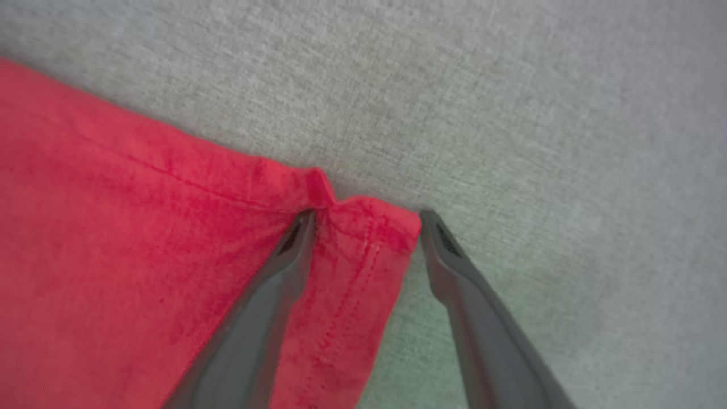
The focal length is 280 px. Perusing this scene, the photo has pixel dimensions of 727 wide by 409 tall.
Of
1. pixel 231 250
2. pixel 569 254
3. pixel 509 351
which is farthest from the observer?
pixel 569 254

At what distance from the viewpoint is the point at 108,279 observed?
0.241 ft

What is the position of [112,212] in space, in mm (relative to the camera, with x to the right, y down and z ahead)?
(-66, 3, 71)

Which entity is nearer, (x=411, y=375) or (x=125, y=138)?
(x=125, y=138)

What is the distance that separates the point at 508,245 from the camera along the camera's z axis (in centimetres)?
9.7

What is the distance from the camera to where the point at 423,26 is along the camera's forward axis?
0.082 meters

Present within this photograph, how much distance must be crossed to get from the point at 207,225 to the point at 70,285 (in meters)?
0.040

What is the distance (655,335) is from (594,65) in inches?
5.11

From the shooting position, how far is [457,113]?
3.43 inches

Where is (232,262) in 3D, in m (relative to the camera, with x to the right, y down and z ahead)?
(-0.037, 0.018, 0.080)

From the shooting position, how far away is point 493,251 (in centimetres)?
9.6

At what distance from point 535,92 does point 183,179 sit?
0.112 meters

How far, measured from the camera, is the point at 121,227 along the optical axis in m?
0.072

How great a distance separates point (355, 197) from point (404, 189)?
0.052 ft

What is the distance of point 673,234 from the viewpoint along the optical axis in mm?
117

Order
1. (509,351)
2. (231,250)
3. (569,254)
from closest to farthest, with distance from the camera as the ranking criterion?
(509,351)
(231,250)
(569,254)

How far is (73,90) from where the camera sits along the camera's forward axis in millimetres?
67

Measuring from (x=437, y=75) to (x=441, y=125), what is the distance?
0.015 m

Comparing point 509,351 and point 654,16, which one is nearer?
point 509,351

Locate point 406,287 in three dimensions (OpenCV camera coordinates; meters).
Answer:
(0.015, 0.029, 0.091)

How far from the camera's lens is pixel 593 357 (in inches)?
4.54

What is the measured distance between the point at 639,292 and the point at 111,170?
198 millimetres
